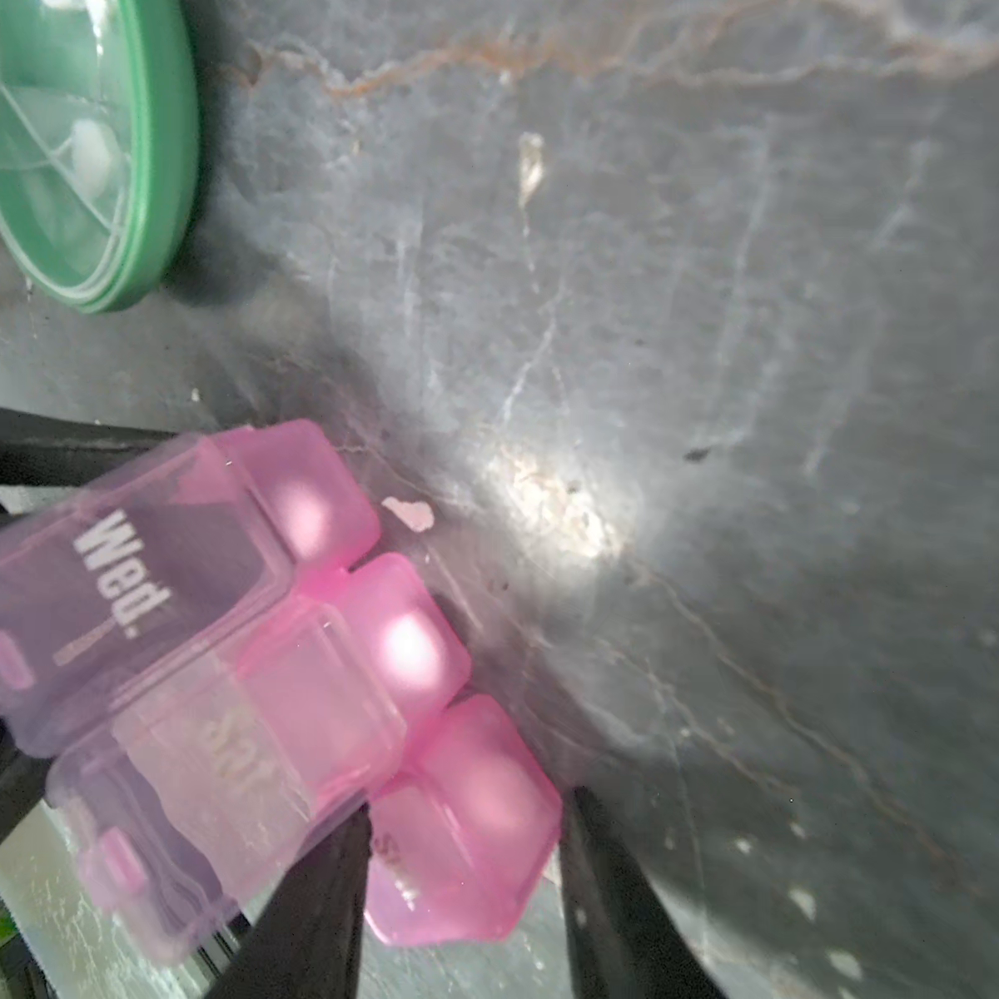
How far must the end effector travel sideways and vertically to aim directly at the lid at [69, 74]? I need it in inches. 3.1 in left, 4.3 in up
Along the direction of approach, how far does the lid at [69, 74] lie ahead of the tips? I need it in inches. 2.7 in
